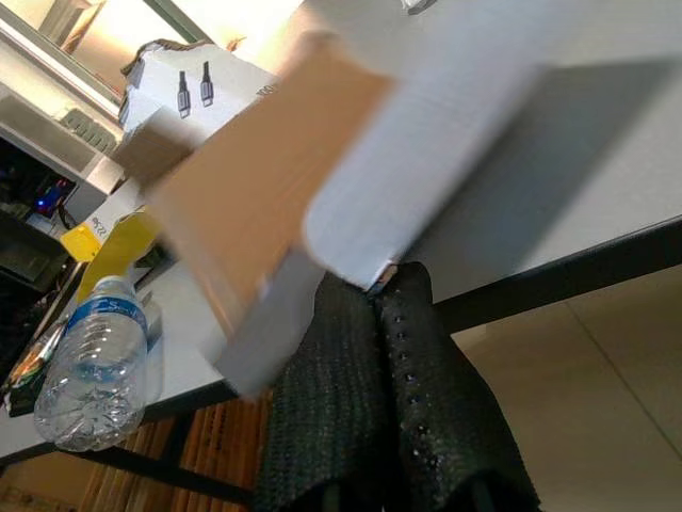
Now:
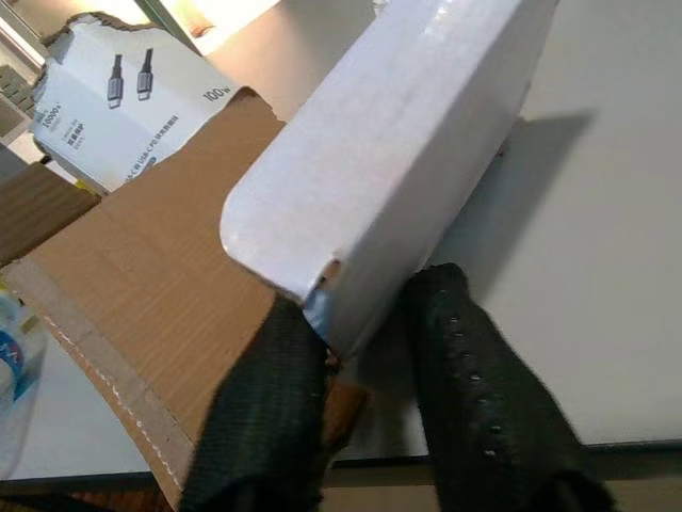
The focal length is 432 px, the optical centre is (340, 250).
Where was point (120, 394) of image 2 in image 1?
[232, 310]
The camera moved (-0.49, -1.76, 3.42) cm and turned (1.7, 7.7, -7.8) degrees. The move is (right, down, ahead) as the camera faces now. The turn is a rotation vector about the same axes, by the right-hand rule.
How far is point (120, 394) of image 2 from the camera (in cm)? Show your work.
Match in image 1: (232, 310)
Lens distortion: small
Corrected for the turn = (232, 310) rotated by (-1.7, -7.7, 7.8) degrees = (159, 306)
Parallax in y = 306 - 394 = -88 px
Pixels from centre = 306 - 250 = 56 px
Depth = (focal length * move down - pixels from centre * move ahead) / parallax = (432 * (-1.76) - 56 * 3.42) / (-88) = (-760.32 - 191.52) / (-88) = -951.84 / (-88) = 10.8 cm
